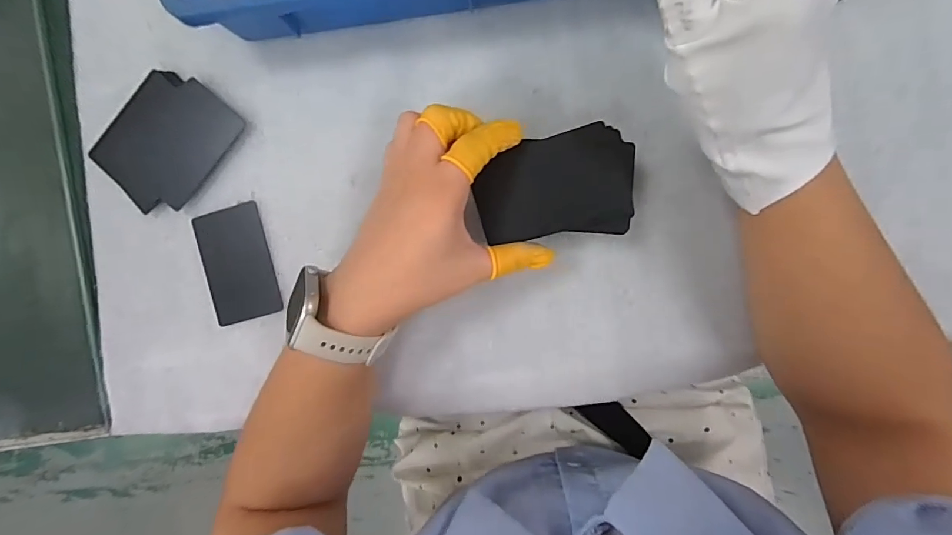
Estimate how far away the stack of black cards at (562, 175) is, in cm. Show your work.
Edge pixels: (473, 183), (633, 183)
Actual size ≈ 9.7 cm
Size in pixels = 633 - 473 = 160 px
Focal length ≈ 440 px
Distance from the camera = focal length × actual size / size in pixels = 440 × 9.7 / 160 = 26.7 cm
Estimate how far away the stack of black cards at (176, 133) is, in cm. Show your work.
Edge pixels: (208, 88), (126, 194)
Actual size ≈ 10.1 cm
Size in pixels = √((208 - 126)² + (194 - 88)²) = 134 px
Distance from the camera = focal length × actual size / size in pixels = 440 × 10.1 / 134 = 33.2 cm
